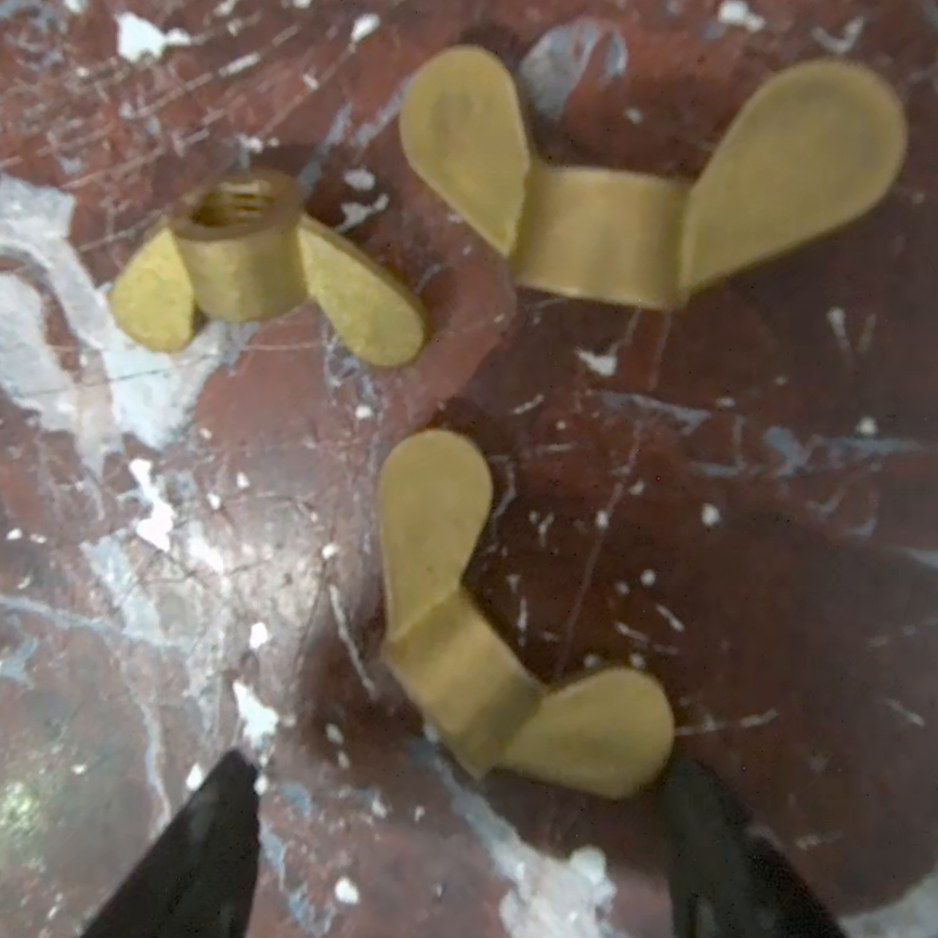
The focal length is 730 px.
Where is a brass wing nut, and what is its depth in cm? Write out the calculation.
Position in the image: (612, 236)
Opposite edges: (417, 172), (886, 190)
Size in the image = sqrt((886 - 417)^2 + (190 - 172)^2) = 469 px
True size: about 4.6 cm
Depth = focal length * true size / size in the image = 730 * 4.6 / 469 = 7.2 cm
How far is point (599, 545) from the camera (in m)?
0.09
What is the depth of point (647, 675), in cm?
9.1
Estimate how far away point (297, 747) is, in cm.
10.7
